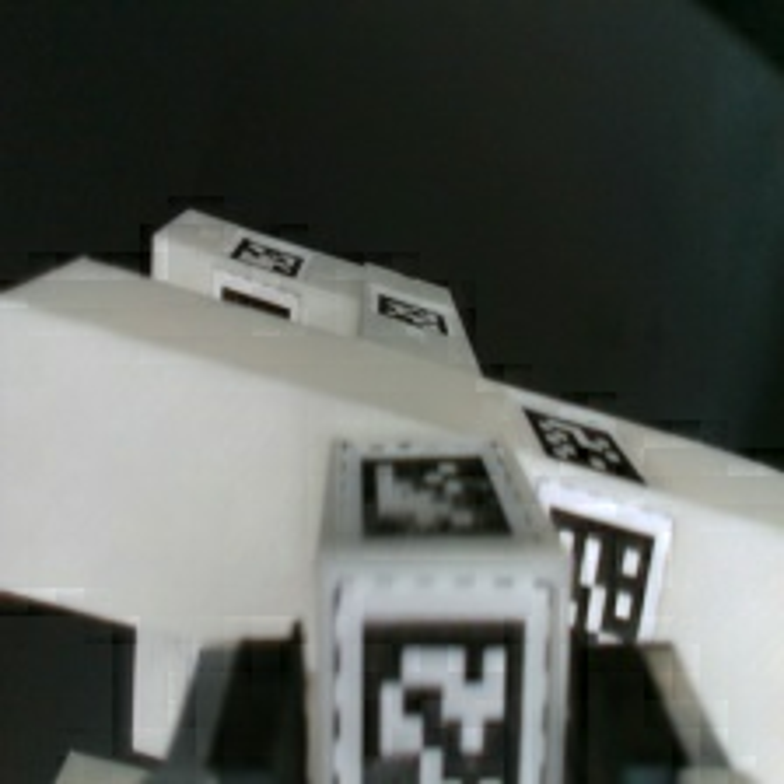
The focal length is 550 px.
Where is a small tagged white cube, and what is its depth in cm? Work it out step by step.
Location: (446, 582)
Edge pixels: (320, 612), (565, 612)
Span in the image = 565 − 320 = 245 px
True span ≈ 2.8 cm
Depth = focal length × true span / span in the image = 550 × 2.8 / 245 = 6.3 cm
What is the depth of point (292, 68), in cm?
18.1
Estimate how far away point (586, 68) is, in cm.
18.3
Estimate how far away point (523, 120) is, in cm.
18.5
